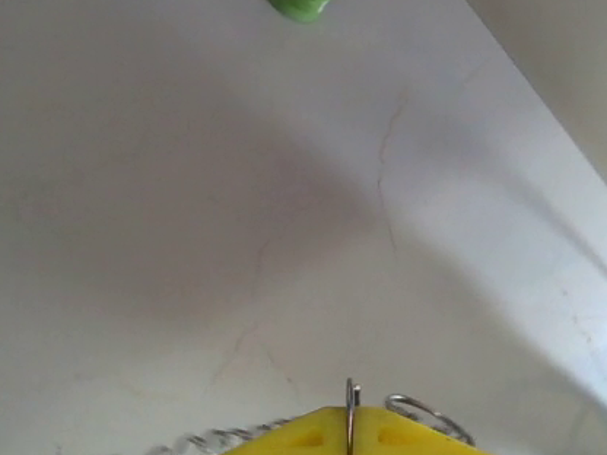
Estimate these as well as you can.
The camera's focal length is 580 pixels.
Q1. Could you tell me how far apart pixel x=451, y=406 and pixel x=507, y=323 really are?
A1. I'd say 0.09 meters.

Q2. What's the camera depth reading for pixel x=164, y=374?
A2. About 0.28 meters.

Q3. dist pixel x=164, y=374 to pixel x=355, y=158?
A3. 0.21 meters

